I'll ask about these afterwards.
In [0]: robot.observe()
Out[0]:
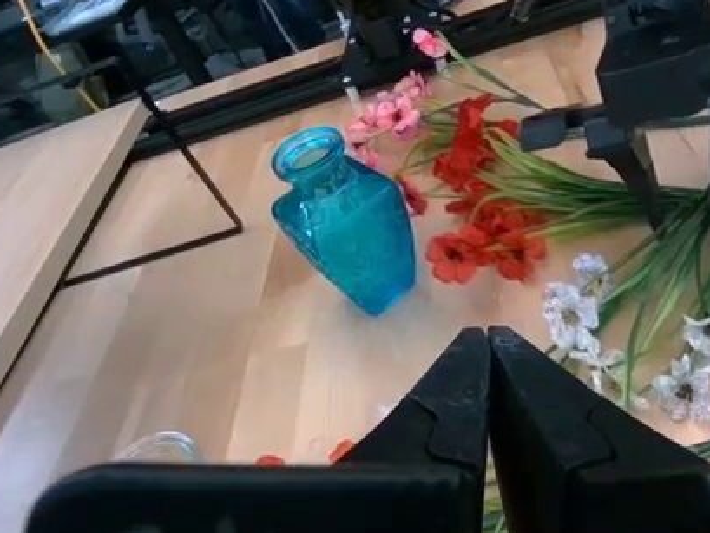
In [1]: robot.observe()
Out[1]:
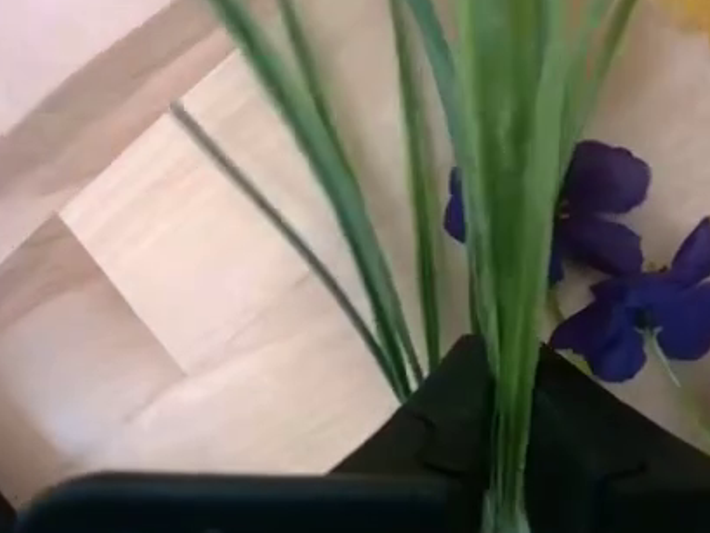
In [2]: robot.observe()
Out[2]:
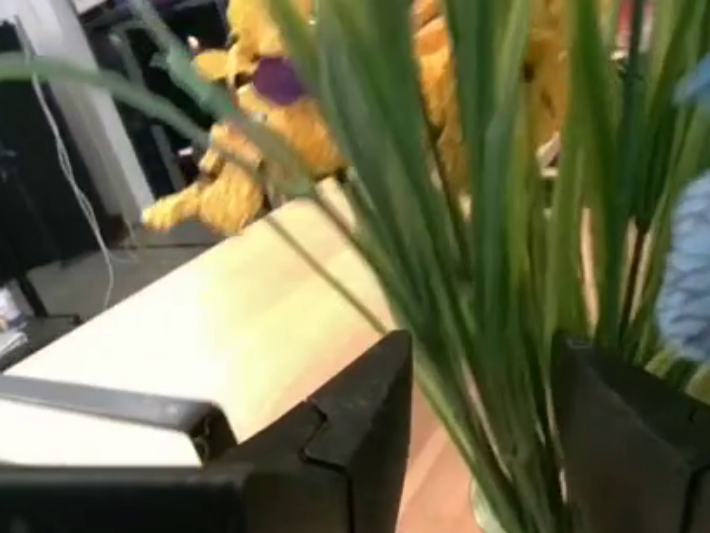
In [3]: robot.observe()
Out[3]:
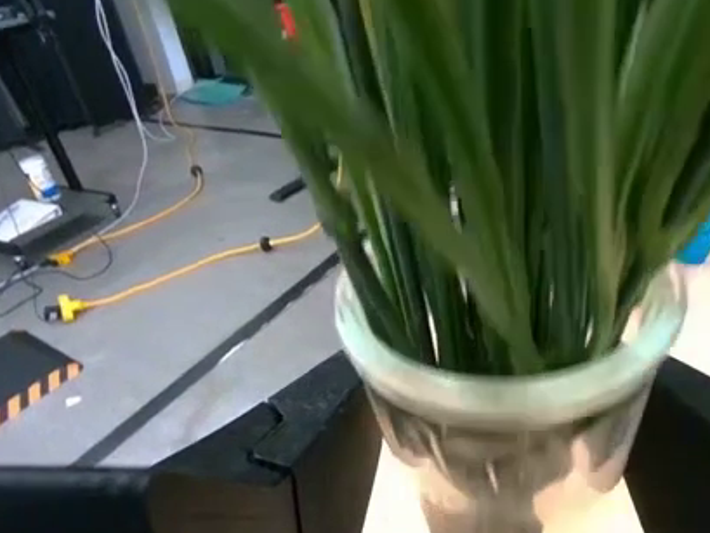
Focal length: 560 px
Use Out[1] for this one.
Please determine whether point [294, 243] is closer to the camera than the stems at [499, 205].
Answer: no
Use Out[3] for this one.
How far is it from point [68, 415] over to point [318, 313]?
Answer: ~84.3 cm
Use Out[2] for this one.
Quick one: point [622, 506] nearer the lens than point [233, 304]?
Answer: yes
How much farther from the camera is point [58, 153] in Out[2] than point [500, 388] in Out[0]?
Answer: 388.1 cm
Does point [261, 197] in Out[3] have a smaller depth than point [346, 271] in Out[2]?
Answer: no
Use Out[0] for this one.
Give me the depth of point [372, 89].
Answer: ~65.5 cm
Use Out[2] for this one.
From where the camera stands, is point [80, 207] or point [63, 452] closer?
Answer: point [63, 452]
